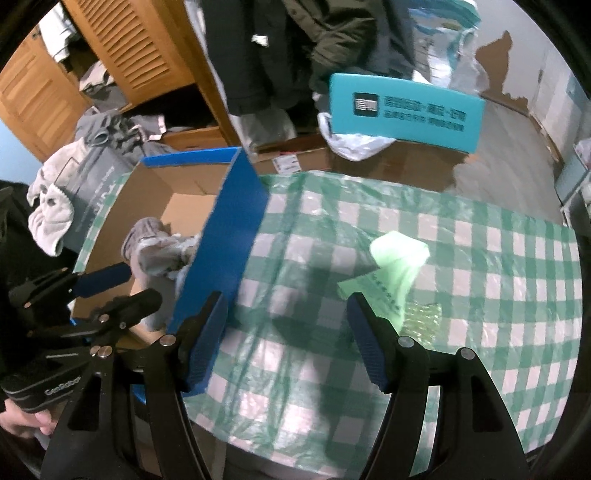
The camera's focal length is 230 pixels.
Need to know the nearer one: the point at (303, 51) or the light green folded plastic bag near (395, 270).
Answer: light green folded plastic bag near (395, 270)
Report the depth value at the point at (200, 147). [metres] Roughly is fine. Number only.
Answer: 0.86
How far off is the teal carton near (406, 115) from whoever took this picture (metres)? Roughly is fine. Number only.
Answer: 0.36
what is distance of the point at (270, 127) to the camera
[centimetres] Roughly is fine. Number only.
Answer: 73
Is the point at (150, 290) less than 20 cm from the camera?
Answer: Yes
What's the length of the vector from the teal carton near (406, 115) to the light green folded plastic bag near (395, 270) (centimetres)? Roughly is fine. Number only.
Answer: 33
